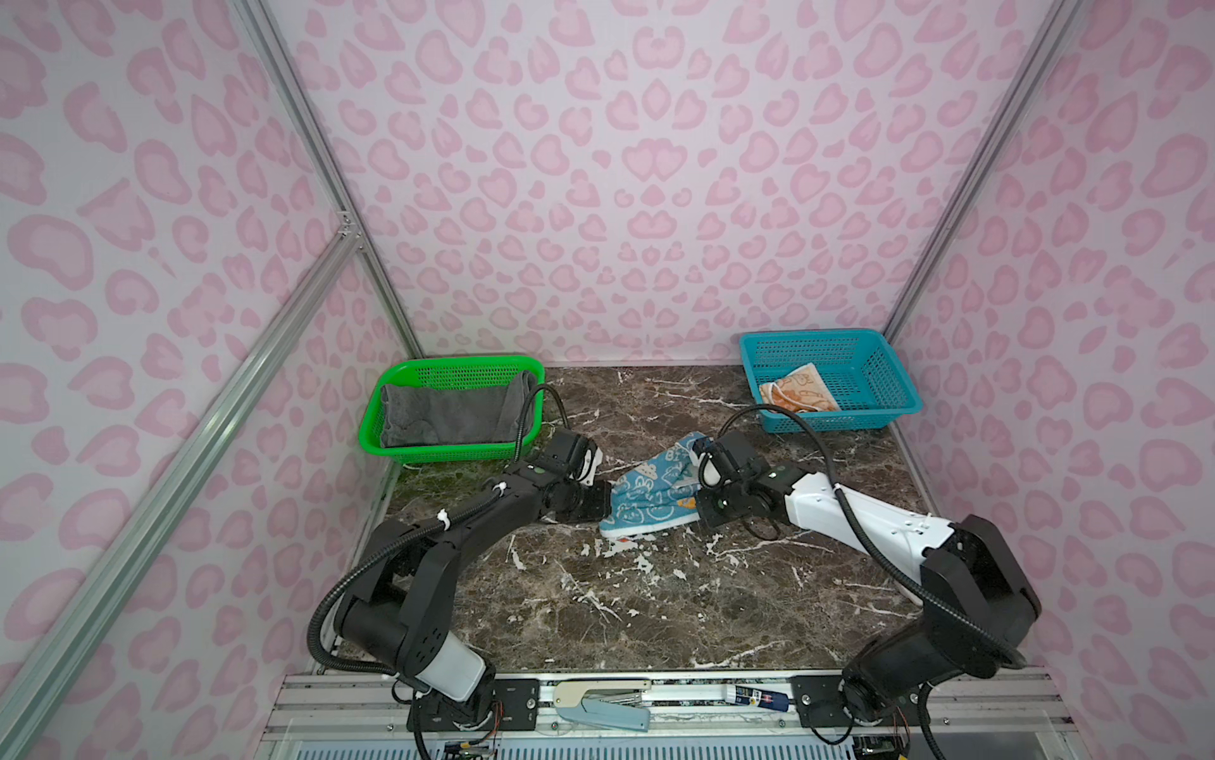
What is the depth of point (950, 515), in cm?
100.9
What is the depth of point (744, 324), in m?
1.180
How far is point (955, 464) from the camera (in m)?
0.997
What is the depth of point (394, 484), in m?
1.032
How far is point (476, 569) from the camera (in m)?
0.893
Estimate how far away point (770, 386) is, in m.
1.010
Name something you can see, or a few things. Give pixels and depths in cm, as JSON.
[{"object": "grey stapler tool", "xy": [616, 701], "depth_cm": 73.1}, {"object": "aluminium front rail", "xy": [721, 701], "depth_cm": 75.9}, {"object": "small blue battery pack", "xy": [774, 701], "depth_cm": 73.3}]
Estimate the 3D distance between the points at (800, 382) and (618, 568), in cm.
63.0
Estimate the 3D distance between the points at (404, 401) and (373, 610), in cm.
64.3
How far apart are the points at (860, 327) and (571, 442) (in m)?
0.859
